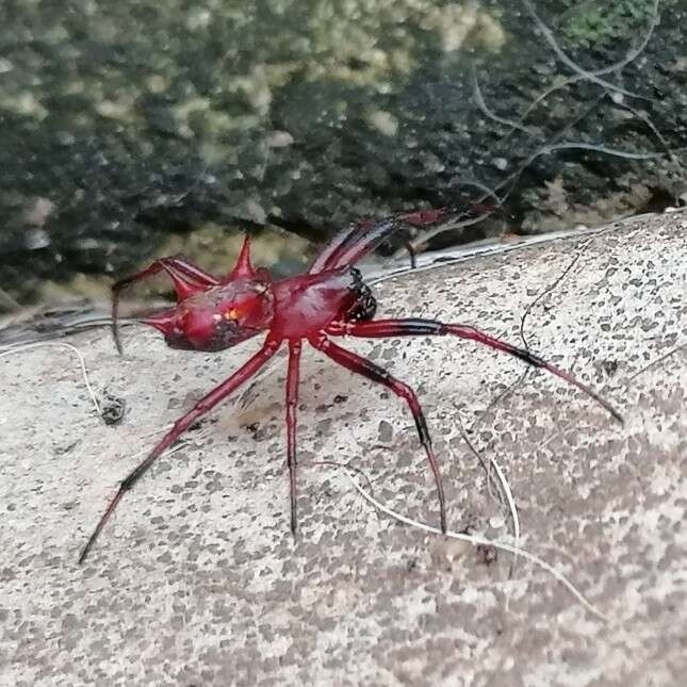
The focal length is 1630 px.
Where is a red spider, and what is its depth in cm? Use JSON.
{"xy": [296, 322], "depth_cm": 7.3}
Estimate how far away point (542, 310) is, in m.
0.074
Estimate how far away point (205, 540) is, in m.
0.067
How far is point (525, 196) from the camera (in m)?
0.081
